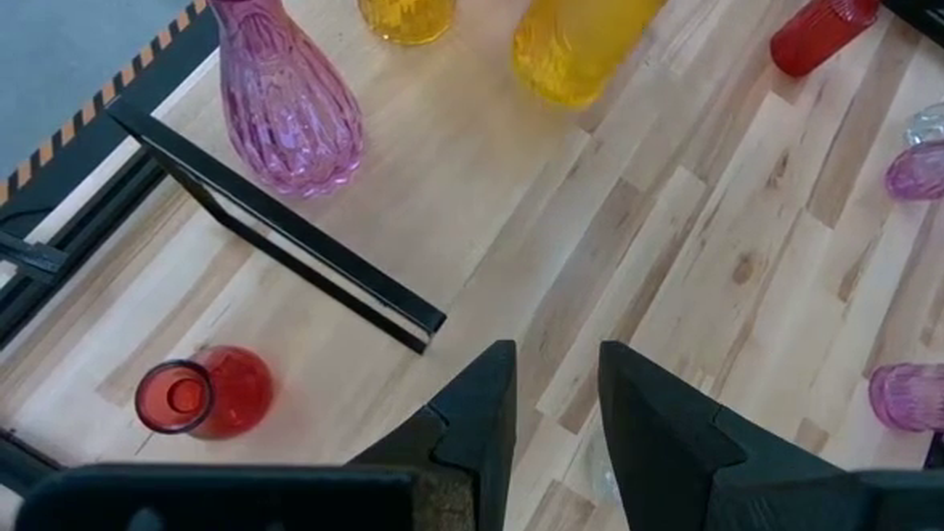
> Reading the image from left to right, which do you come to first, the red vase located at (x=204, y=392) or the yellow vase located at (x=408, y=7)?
the red vase
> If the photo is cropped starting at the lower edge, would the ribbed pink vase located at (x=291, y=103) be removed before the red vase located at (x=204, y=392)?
no
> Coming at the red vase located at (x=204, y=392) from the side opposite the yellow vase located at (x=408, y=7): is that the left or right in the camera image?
left
